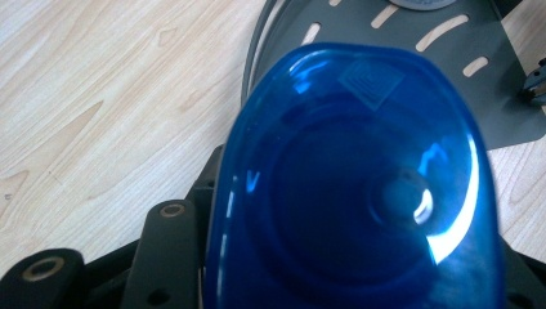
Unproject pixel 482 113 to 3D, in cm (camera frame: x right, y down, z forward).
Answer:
(15.7, -3.0, 20.7)

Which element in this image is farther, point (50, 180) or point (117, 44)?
point (117, 44)

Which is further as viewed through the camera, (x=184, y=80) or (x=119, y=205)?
(x=184, y=80)

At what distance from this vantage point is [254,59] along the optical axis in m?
0.22

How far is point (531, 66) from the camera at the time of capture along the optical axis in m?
0.22

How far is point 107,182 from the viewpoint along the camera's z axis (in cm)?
20.0

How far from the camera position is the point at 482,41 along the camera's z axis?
22.2 cm

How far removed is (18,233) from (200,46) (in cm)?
18.8

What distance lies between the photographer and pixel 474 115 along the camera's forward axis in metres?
0.21

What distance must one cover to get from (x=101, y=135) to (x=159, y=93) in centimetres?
5.3

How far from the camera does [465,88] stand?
8.36 inches

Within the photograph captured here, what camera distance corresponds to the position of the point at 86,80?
0.724 feet

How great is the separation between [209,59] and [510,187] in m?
0.24

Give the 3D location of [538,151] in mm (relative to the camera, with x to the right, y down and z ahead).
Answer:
(193, -2, 200)

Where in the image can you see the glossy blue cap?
(359,187)

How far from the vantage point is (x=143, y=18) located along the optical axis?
23.4cm
